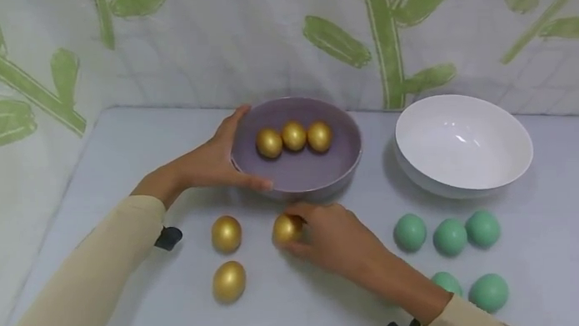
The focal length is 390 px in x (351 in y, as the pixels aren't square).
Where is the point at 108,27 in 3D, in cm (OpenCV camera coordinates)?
(-25.4, -21.0, 58.4)

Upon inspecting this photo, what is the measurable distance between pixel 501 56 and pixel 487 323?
0.443 m

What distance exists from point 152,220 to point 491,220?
46.4 centimetres

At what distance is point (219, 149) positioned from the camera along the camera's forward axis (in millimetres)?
566

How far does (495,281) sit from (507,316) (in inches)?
1.92

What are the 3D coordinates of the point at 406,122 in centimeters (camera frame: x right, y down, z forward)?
(18.1, -6.9, 60.8)

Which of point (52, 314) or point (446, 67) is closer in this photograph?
point (52, 314)

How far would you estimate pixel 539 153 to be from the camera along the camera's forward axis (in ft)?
2.099

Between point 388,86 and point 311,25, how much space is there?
0.180 meters

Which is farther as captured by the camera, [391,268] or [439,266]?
[439,266]

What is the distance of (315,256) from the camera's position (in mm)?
477

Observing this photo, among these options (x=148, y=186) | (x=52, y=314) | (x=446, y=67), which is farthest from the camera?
(x=446, y=67)

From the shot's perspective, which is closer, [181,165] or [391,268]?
[391,268]

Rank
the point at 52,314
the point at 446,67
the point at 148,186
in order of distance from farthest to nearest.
1. the point at 446,67
2. the point at 148,186
3. the point at 52,314

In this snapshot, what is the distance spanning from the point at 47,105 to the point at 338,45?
44.0cm

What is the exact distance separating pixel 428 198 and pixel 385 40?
0.277 metres

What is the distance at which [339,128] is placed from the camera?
0.656 meters

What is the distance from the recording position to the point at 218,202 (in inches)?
24.22

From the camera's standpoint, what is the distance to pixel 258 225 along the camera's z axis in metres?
0.594

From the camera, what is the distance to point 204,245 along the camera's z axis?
56.8cm

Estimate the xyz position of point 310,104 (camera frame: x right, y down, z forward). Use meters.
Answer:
(0.035, -0.105, 0.651)

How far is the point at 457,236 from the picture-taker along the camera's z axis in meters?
0.542

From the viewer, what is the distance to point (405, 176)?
630 millimetres
